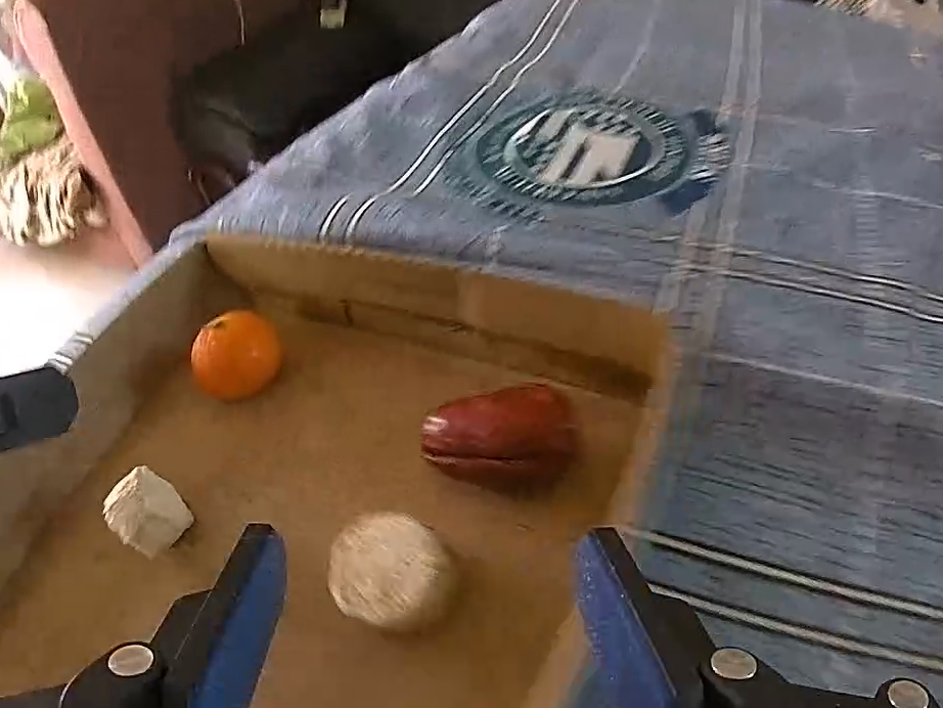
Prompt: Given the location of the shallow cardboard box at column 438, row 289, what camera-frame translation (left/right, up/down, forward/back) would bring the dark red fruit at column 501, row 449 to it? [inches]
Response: left 1; up 2; forward 2

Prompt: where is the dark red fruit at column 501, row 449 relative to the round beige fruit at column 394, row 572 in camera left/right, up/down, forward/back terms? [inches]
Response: right 1; up 1; forward 1

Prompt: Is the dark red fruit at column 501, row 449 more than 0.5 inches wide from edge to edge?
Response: yes

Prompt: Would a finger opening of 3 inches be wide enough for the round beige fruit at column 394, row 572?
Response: yes

